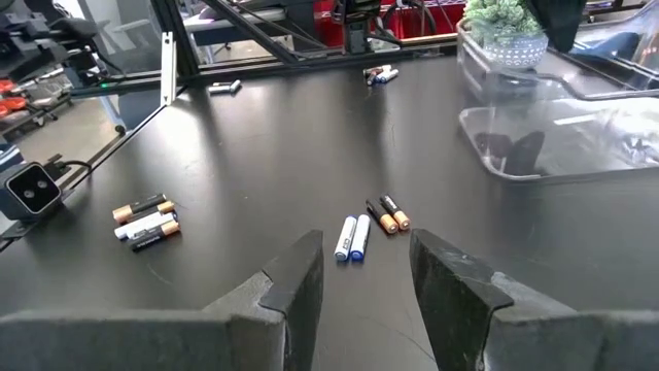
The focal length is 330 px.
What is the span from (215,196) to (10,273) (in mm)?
185

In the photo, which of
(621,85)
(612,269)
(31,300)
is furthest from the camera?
(621,85)

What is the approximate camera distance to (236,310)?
58mm

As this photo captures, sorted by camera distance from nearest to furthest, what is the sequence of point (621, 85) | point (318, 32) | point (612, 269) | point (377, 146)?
point (612, 269) < point (377, 146) < point (621, 85) < point (318, 32)

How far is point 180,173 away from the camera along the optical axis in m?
0.398

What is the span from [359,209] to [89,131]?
9.652 feet

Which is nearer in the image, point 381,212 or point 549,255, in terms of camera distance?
point 549,255

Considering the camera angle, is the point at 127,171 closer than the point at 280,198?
No

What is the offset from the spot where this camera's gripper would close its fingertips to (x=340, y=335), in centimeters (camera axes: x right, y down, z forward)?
(-0.7, 7.5, 10.0)

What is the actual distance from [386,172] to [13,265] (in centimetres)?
36.1

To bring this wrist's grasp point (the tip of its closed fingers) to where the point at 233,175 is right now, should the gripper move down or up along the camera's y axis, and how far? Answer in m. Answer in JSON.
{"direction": "up", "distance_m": 0.032}

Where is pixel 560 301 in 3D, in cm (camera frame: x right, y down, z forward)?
(14.3, 7.2, 20.9)

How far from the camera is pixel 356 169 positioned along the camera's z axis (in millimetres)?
359

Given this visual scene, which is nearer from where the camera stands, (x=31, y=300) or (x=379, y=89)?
(x=31, y=300)

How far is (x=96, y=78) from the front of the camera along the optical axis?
718 mm

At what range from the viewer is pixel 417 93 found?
50.8 cm

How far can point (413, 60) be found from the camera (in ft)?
2.111

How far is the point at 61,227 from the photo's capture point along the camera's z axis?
1.119 feet

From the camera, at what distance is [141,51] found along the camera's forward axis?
2.299 m

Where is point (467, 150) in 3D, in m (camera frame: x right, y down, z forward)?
(0.146, -0.040, 0.363)

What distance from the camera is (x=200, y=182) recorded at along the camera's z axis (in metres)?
0.377

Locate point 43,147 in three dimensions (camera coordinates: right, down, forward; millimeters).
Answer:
(-2073, -284, 2345)

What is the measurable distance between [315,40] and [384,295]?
2.813ft

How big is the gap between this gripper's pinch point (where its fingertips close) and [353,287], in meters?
0.139

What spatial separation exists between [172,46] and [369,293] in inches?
25.17

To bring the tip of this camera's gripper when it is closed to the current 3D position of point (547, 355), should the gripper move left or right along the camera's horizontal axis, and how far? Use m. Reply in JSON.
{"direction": "right", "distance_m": 0.019}

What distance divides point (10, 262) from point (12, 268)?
12mm
